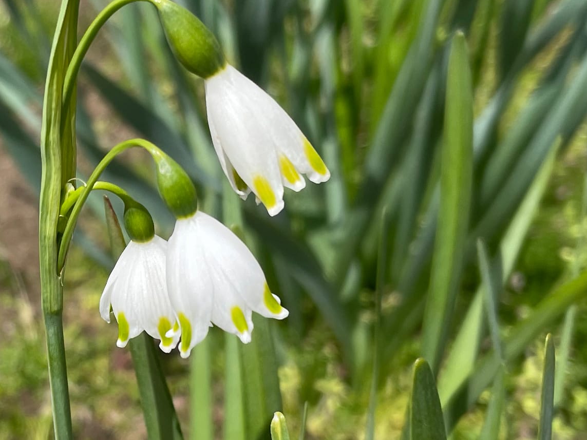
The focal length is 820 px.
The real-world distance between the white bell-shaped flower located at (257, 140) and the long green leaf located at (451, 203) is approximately 6.6 cm.
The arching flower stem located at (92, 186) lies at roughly 11.0 cm from the camera.
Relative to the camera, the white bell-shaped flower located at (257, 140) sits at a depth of 11.0 cm.
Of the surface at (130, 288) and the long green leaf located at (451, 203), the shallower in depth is the surface at (130, 288).
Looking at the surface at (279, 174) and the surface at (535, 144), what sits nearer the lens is the surface at (279, 174).
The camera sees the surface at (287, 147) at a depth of 11.2 cm.
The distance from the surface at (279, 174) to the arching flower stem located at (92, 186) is 2.5 cm.
